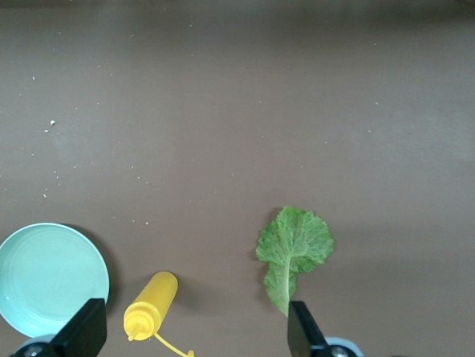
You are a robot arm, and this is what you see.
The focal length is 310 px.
If the photo were read like a map with north at the top, which of the yellow squeeze bottle at <144, 317> or the green lettuce leaf at <295, 243> would be further south?
The yellow squeeze bottle
If the yellow squeeze bottle at <144, 317> and the green lettuce leaf at <295, 243> were packed in a box in reverse order from how the photo shows them, which side would the green lettuce leaf at <295, 243> be on, left or right?
Left
From the camera's view, to catch the yellow squeeze bottle at <144, 317> before it topples sideways into the green lettuce leaf at <295, 243>, put the support on its right or left side?
Right
